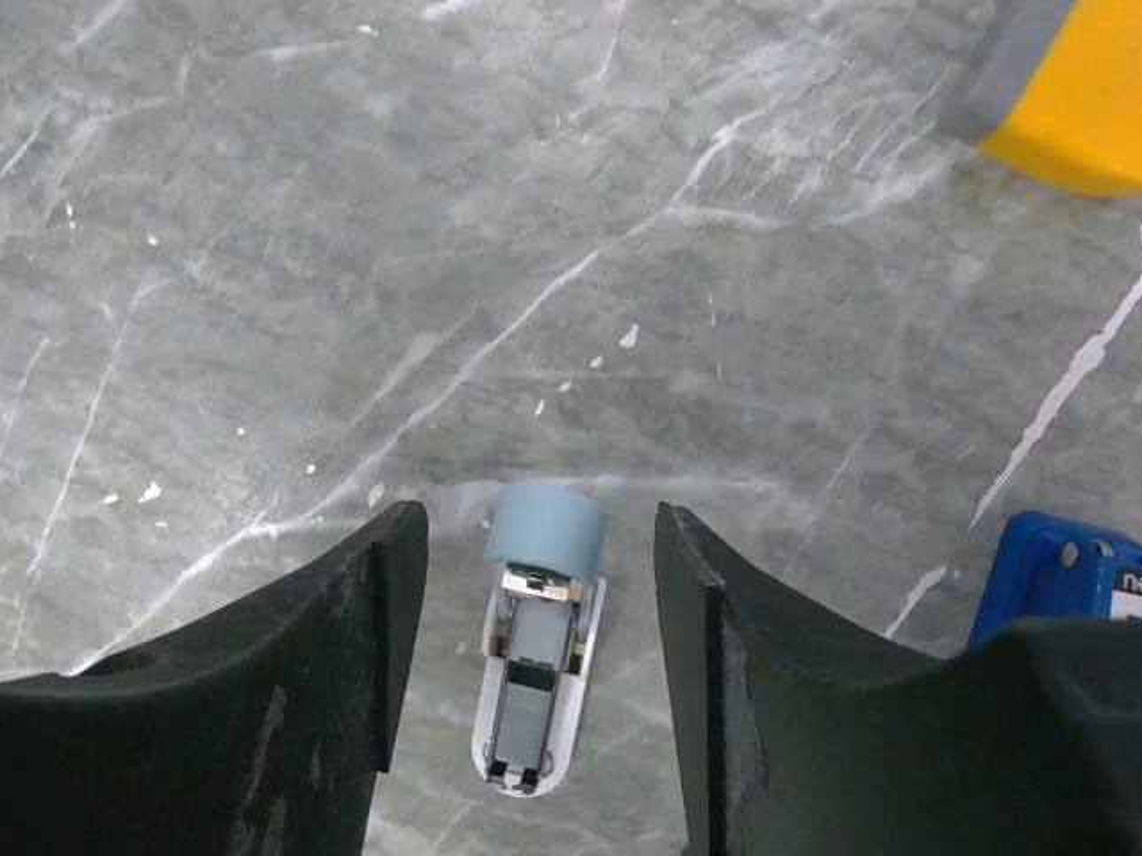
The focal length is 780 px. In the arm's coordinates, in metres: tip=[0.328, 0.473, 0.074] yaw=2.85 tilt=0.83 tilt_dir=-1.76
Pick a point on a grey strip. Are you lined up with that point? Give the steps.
Grey strip: pixel (982, 81)
Where the gripper would land if it went straight down: (539, 521)
Offset right in the picture ≈ 0.096 m
Offset up in the picture ≈ 0.096 m
Picture right, in the arm's axes = (cos(yaw), sin(yaw)) = (cos(2.85), sin(2.85)) = (-0.958, 0.287)
Picture up, in the arm's axes = (-sin(yaw), cos(yaw)) = (-0.287, -0.958)
Move = offset right × picture right + offset up × picture up = 0.096 × (-0.958, 0.287) + 0.096 × (-0.287, -0.958) = (-0.120, -0.064) m
New position = tip + move = (0.328, 0.473) + (-0.120, -0.064) = (0.208, 0.409) m
Length of the move = √((-0.120)² + (-0.064)²) = 0.136 m
Lined up (within 0.02 m)? 0.136 ≥ 0.02, so no
